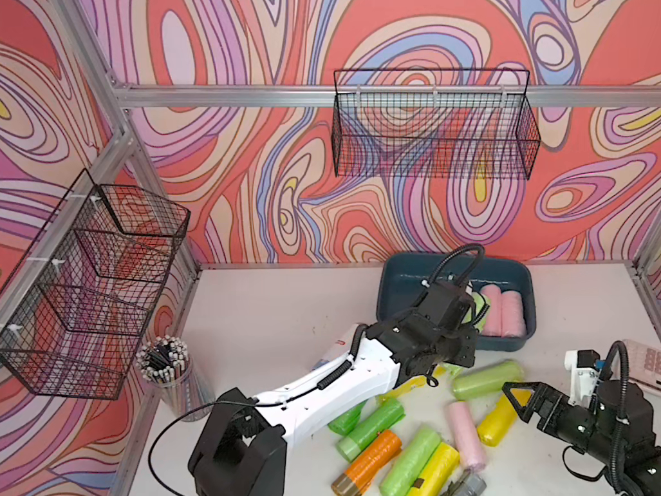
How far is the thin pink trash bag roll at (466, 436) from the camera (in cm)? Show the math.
Physical size ≈ 13.7 cm
Opposite edges: (457, 401), (475, 471)
Size in pixels = √((475 − 457)² + (471 − 401)²) = 72 px
Focal length ≈ 470 px
Depth = focal length × physical size / size in pixels = 470 × 13.7 / 72 = 89.4 cm
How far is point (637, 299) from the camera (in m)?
1.17
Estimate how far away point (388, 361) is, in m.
0.58
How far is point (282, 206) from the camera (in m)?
1.13
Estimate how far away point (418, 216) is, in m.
1.16
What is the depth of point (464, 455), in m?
0.87
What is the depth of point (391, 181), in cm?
108.5
